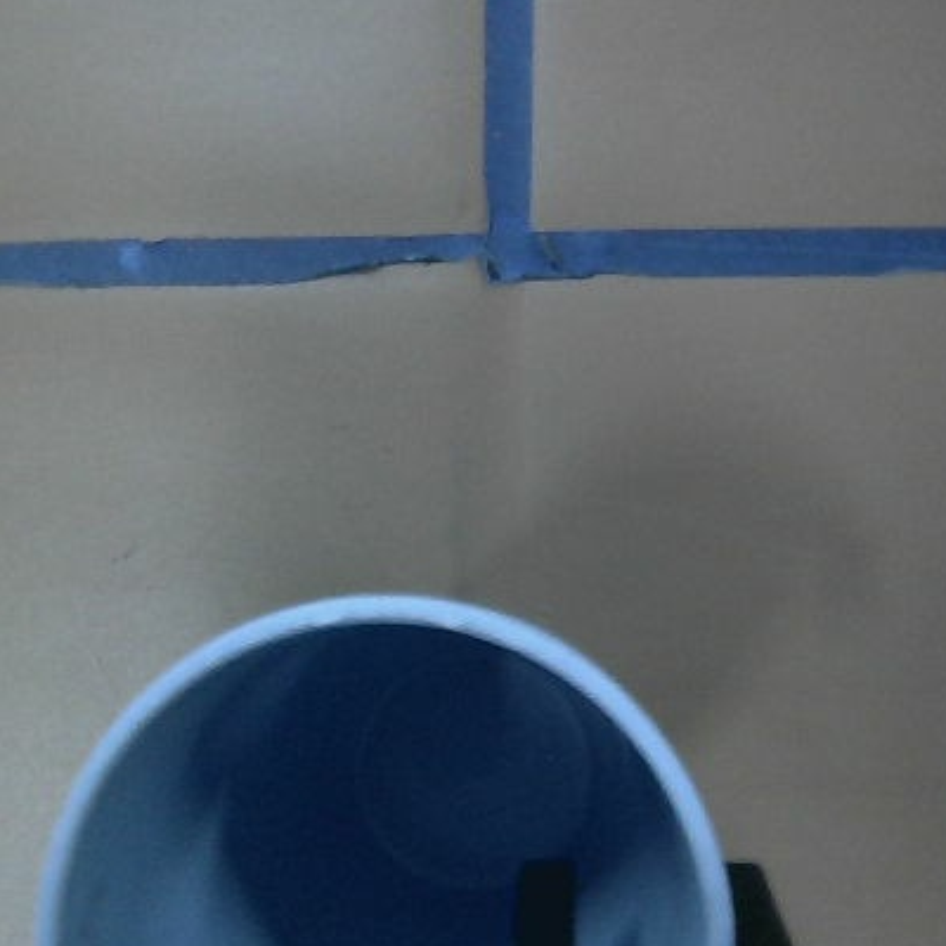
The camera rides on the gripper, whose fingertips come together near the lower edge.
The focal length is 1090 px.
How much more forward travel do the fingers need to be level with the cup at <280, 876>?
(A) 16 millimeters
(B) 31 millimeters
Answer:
(A) 16 millimeters
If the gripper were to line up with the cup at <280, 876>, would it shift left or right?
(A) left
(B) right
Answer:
(A) left
